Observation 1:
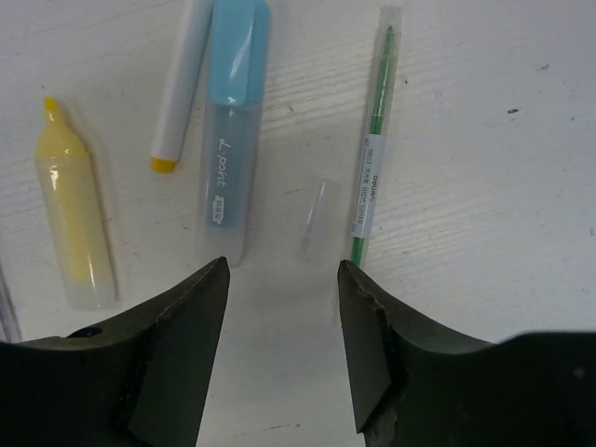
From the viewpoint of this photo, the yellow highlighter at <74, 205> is 17.0 centimeters away.
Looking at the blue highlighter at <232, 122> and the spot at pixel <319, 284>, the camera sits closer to the blue highlighter at <232, 122>.
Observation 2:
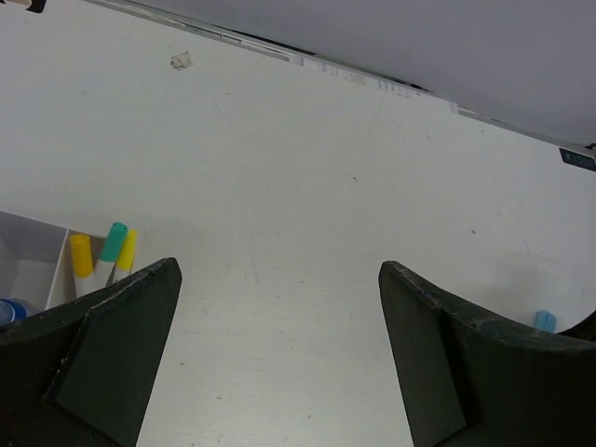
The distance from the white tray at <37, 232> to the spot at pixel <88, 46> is 26.2 centimeters.
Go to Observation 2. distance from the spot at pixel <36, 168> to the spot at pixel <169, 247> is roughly 14.6 centimeters
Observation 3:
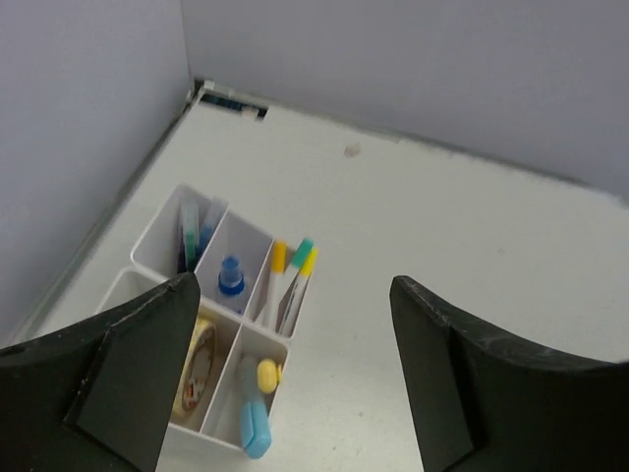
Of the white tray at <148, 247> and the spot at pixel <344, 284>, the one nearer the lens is the white tray at <148, 247>.
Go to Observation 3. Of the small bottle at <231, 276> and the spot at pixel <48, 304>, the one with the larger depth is the spot at pixel <48, 304>.
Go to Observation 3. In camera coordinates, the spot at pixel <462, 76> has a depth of 57.7 centimeters.
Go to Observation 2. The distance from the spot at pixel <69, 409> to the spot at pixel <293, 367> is 32.2 centimeters.
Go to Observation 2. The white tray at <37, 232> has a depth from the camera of 26.3 centimeters.
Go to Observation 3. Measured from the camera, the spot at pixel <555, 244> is 56.7 centimeters away.
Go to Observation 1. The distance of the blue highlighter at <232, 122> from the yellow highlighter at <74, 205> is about 8.5 centimeters.
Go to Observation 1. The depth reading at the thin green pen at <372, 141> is 16.9 centimeters.
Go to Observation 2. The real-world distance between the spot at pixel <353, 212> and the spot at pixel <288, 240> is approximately 10.2 centimeters.
